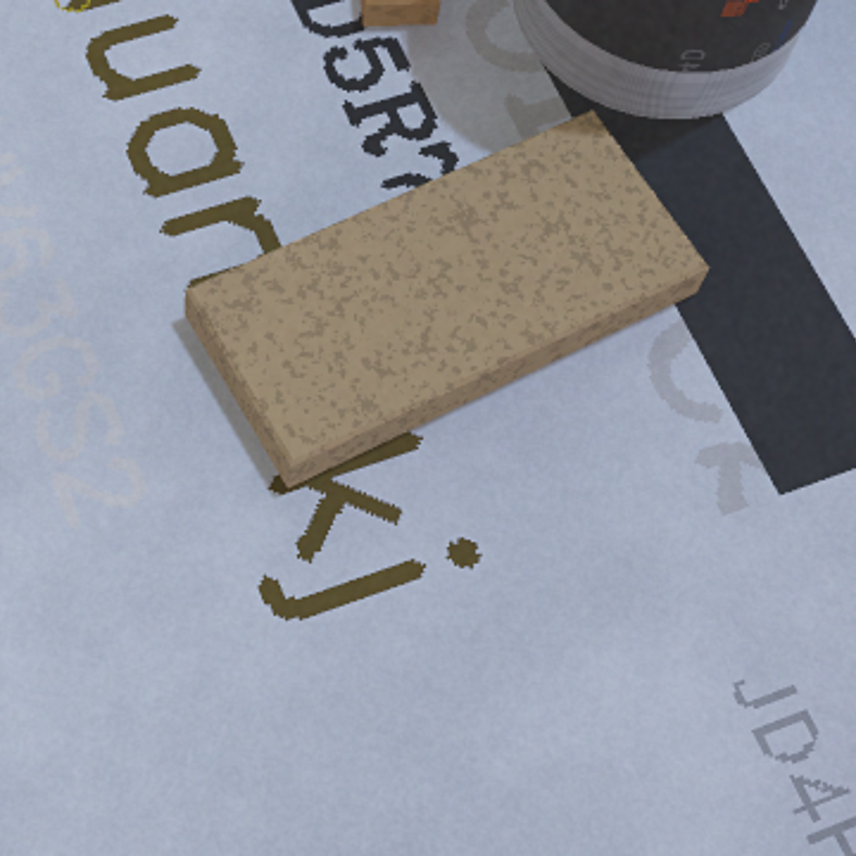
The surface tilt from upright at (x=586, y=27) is 1°.
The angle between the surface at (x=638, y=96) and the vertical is 0°.
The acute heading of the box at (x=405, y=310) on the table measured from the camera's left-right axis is 31°.
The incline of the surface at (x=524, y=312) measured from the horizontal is 0°.
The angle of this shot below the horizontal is 63°.
